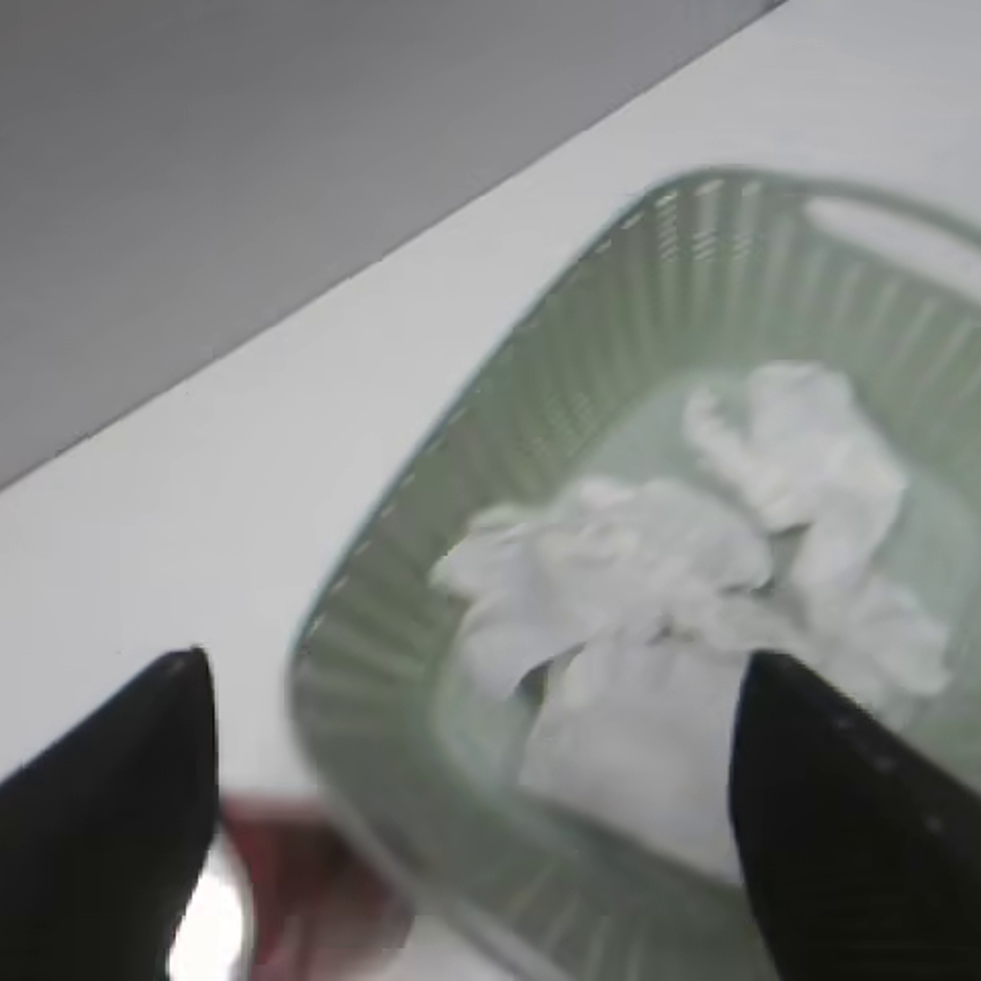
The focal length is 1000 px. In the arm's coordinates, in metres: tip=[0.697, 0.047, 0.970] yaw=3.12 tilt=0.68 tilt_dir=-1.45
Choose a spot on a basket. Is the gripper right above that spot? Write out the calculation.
Basket: pixel (718, 276)
Where the gripper would land: (531, 767)
Error right in the image ≈ 0.059 m
Error up in the image ≈ 0.138 m
Image right, in the arm's axes = (cos(yaw), sin(yaw)) = (cos(3.12), sin(3.12)) = (-1.000, 0.022)
Image up, in the arm's axes = (-sin(yaw), cos(yaw)) = (-0.022, -1.000)
Move = error right * image right + error up * image up = 0.059 * (-1.000, 0.022) + 0.138 * (-0.022, -1.000) = (-0.062, -0.137) m
Target = tip + move = (0.697, 0.047) + (-0.062, -0.137) = (0.635, -0.090) m
Length of the move = sqrt((-0.062)^2 + (-0.137)^2) = 0.150 m
Lined up (within 0.02 m)? 0.150 >= 0.02, so no
